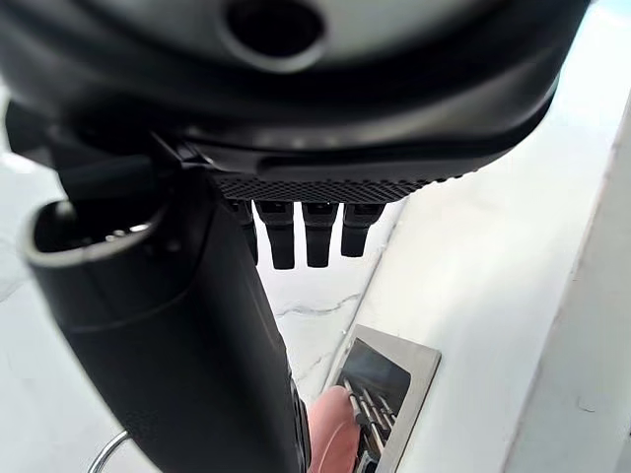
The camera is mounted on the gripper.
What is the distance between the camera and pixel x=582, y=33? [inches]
7.6
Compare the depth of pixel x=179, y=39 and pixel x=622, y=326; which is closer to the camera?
pixel x=179, y=39
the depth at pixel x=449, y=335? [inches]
8.2
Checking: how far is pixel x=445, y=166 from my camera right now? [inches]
2.4
